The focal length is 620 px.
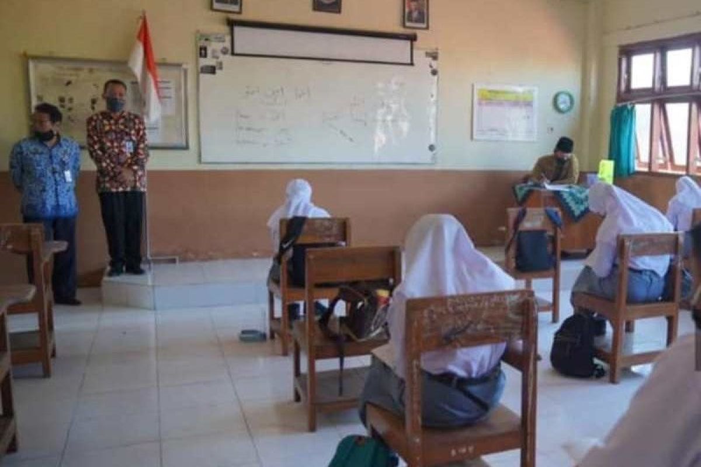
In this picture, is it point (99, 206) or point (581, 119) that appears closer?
point (99, 206)

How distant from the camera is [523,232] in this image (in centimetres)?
438

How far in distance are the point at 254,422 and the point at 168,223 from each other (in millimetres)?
3203

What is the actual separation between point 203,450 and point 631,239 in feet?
7.73

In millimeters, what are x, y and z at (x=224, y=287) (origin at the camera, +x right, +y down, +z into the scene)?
(-1026, 438, 5043)

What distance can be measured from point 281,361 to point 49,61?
133 inches

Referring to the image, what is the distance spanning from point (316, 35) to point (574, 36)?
9.87 ft

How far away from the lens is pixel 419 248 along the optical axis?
2029mm

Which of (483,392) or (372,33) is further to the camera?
(372,33)

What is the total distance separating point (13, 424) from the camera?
2.58m

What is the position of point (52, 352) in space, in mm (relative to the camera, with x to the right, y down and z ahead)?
(-1821, 731, 3803)

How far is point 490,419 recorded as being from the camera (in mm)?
2080

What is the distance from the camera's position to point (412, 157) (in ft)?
21.1

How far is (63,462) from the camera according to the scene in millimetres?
2551

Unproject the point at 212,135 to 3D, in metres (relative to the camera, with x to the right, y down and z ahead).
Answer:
(-1.28, -0.91, 5.74)

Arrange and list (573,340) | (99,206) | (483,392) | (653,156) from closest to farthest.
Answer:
(483,392)
(573,340)
(99,206)
(653,156)

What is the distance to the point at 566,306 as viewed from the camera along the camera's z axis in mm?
5164

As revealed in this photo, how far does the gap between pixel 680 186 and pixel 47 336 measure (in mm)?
4759

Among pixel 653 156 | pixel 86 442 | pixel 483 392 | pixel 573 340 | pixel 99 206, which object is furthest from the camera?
pixel 653 156

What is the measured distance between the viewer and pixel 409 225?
653 cm

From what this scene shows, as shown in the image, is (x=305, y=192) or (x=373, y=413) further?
(x=305, y=192)

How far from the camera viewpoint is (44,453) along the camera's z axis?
2.62m

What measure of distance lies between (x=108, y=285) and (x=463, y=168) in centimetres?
373
